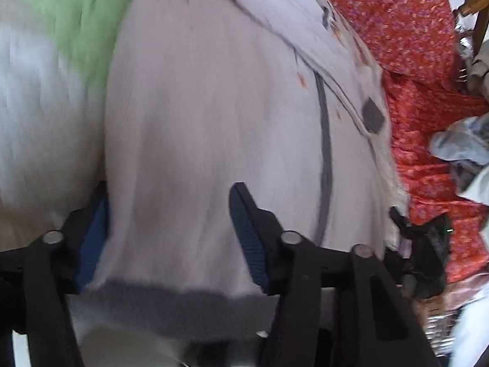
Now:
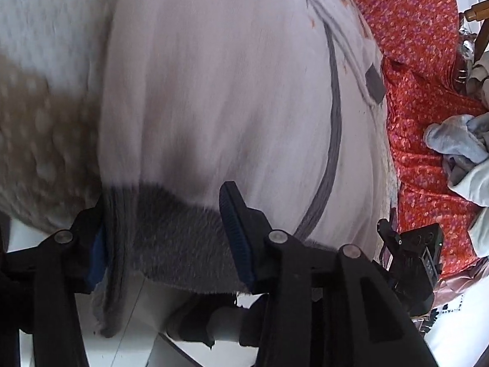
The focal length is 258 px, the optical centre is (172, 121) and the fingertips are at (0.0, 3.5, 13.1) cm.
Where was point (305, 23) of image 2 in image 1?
[294, 86]
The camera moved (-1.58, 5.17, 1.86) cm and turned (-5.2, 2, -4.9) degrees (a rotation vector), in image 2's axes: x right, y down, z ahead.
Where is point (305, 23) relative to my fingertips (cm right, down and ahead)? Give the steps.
In image 1: (294, 86)
Lens distortion: too large to triangulate
Depth: about 21.9 cm
Right of the camera: about 13.3 cm
Down from the camera: about -9.8 cm
From the fingertips = (right, down, depth) - fingertips = (13.3, -9.8, 21.9) - (0.0, 3.5, 13.1) = (13.3, -13.3, 8.8) cm
Is that point where the fingertips would close? no
